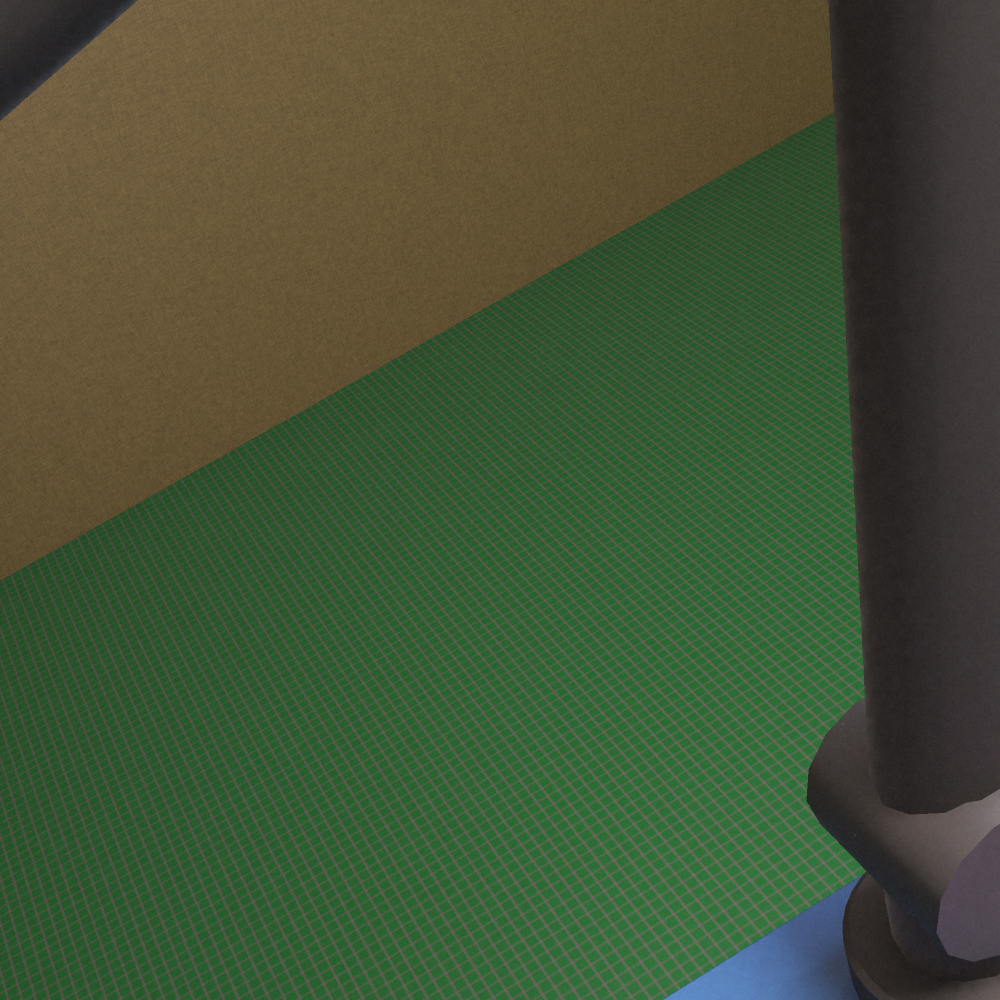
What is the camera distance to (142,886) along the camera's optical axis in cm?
228.2

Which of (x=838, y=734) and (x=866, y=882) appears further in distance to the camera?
(x=866, y=882)

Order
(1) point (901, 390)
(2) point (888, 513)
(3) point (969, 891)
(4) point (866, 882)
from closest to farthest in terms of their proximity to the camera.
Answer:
1. (1) point (901, 390)
2. (2) point (888, 513)
3. (3) point (969, 891)
4. (4) point (866, 882)

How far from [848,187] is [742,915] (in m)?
1.53

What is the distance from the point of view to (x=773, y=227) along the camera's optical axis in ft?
10.86

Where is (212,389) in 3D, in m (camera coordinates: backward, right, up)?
(-3.096, -0.569, 0.219)

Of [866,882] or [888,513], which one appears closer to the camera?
[888,513]

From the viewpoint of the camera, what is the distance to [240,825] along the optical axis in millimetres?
2328

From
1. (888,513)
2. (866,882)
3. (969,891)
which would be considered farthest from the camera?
(866,882)

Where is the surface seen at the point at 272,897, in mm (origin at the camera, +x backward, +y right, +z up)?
(-2199, -320, -558)

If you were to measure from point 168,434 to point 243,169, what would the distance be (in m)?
0.54

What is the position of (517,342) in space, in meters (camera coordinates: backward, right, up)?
(-3.214, 0.036, 0.323)

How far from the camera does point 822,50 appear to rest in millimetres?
3568

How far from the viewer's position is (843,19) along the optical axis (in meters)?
0.56

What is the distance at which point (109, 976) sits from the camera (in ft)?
7.10

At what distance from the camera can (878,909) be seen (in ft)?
2.86

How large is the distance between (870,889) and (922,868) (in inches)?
5.61

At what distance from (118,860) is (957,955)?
1.79 m

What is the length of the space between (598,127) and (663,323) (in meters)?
0.50

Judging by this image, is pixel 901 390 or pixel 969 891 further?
pixel 969 891

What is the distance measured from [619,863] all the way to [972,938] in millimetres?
1351

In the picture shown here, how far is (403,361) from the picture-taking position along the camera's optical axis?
3.27m

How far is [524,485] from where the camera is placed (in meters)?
2.81
